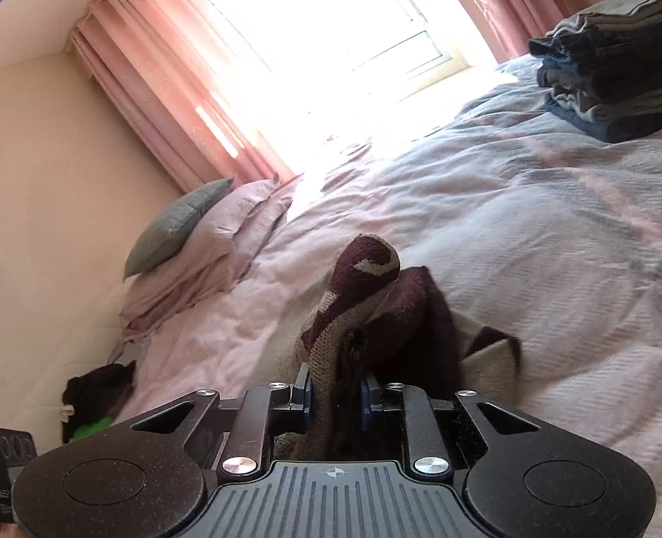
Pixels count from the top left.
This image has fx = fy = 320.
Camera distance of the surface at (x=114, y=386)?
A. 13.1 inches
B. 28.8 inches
B. 28.8 inches
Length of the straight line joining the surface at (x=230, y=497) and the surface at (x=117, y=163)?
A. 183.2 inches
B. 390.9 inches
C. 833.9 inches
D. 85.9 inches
D. 85.9 inches
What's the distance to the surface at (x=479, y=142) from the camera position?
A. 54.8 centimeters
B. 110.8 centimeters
A. 54.8 centimeters
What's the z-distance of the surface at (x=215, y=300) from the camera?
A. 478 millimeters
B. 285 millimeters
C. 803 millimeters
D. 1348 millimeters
C. 803 millimeters
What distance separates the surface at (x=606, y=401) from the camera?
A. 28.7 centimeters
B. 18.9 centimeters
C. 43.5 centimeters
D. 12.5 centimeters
D. 12.5 centimeters
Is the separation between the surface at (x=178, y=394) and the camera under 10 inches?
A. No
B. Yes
A. No
